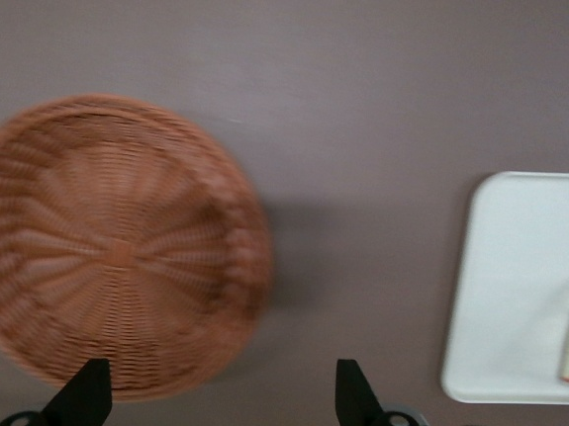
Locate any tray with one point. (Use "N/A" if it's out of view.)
514,287

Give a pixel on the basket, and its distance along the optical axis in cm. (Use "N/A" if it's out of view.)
109,243, 39 centimeters

